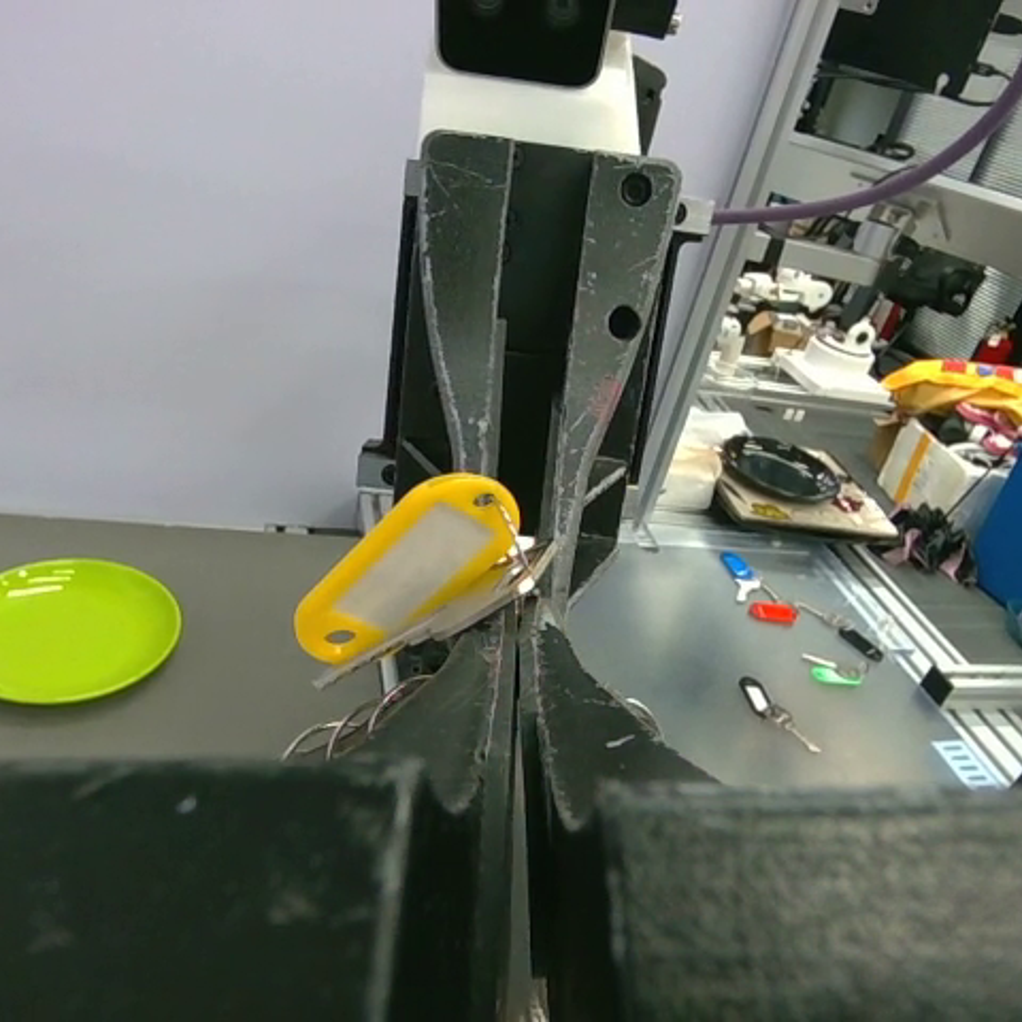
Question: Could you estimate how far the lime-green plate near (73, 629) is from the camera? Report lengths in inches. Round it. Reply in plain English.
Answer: 23 in or so.

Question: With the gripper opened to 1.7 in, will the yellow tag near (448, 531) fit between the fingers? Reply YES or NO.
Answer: YES.

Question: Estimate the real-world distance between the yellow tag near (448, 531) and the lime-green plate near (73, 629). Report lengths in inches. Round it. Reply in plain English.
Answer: Close to 21 in.

